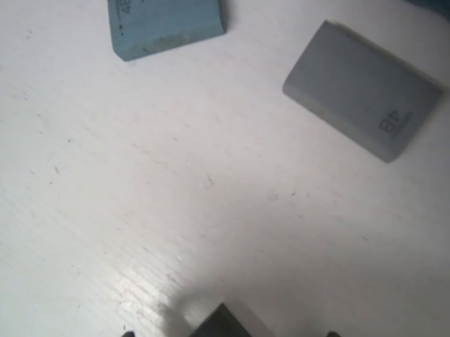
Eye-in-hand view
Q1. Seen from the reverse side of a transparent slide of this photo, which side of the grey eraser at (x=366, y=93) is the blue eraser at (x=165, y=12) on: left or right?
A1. right

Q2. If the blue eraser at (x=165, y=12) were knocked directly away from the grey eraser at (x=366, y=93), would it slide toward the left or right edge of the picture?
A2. left

